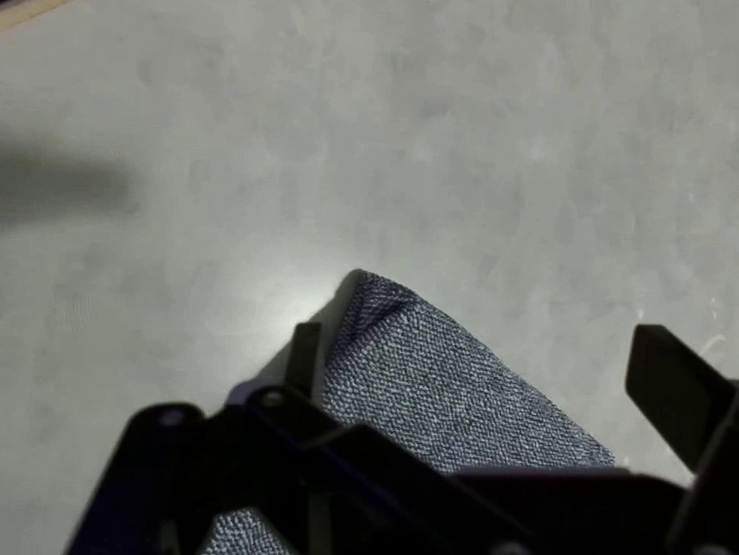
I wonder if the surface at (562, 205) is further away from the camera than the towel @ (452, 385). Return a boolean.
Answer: True
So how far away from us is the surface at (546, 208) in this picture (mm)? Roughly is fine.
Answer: The estimated depth of the surface at (546, 208) from the camera is 430 mm.
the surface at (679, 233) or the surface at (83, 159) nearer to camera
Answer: Comparing the surface at (679, 233) with the surface at (83, 159), the nearer to the camera is the surface at (83, 159).
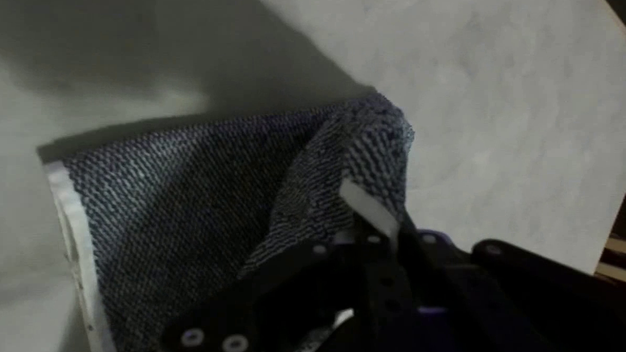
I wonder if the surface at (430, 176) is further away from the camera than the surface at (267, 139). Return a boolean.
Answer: True
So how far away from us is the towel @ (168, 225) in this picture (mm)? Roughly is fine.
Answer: The estimated depth of the towel @ (168, 225) from the camera is 223 mm.
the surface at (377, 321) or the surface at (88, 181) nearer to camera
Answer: Comparing the surface at (377, 321) with the surface at (88, 181), the nearer to the camera is the surface at (377, 321).
